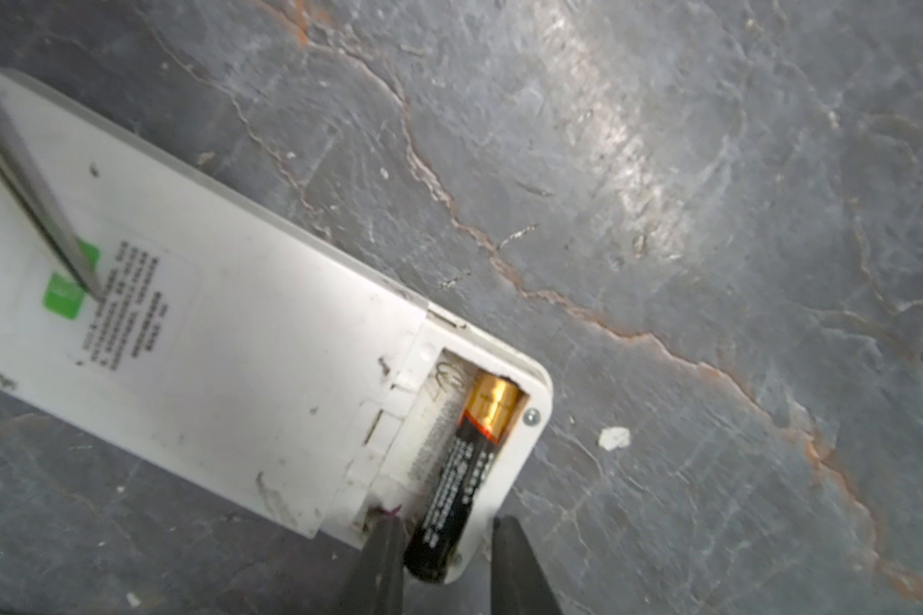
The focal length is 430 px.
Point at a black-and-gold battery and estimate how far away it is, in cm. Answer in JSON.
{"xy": [493, 397], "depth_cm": 9.4}
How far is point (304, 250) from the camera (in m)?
0.087
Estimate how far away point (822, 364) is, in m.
0.110
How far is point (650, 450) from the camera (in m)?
0.112
